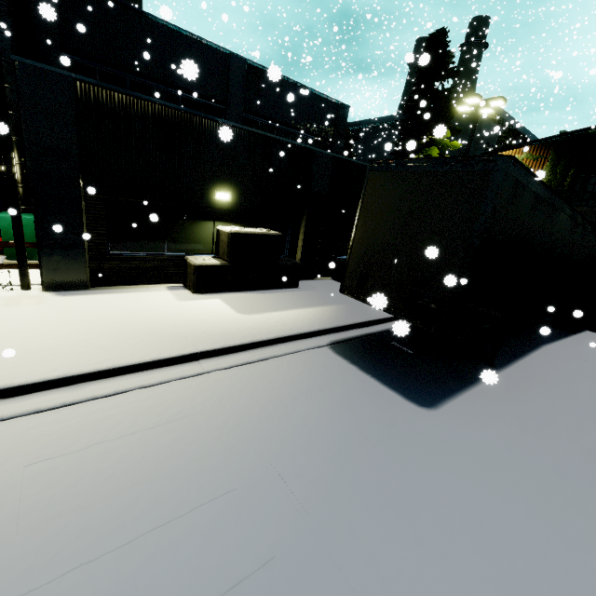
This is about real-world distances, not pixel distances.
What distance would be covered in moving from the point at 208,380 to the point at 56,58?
15.0 metres

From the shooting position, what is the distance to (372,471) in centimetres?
388

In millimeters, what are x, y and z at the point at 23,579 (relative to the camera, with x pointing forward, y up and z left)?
(2406, -2275, 2215)

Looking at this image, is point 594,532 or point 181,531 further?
point 594,532

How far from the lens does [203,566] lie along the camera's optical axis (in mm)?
2650

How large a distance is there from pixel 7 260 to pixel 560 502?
567 inches

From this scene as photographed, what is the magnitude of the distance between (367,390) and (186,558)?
3844mm

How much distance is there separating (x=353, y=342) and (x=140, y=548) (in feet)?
19.4

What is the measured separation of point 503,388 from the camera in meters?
6.49

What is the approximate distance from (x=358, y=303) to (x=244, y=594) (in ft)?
28.1

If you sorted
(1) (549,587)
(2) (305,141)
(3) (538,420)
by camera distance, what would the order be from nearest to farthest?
(1) (549,587)
(3) (538,420)
(2) (305,141)

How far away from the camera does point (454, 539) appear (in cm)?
318

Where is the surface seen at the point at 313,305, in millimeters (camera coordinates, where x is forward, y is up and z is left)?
(9367, -249, -483)

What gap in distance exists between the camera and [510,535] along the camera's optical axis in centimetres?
331

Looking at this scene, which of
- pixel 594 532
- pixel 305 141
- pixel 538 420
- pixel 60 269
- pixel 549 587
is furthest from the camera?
pixel 305 141

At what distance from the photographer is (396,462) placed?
409 cm

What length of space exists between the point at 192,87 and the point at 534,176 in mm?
16129

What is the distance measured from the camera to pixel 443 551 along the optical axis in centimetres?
305

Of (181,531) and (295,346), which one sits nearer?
(181,531)

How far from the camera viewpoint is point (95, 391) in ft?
14.8

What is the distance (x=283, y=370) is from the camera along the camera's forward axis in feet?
19.6

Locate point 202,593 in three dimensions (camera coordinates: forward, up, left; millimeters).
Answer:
(2467, -2448, 790)

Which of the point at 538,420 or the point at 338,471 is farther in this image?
the point at 538,420
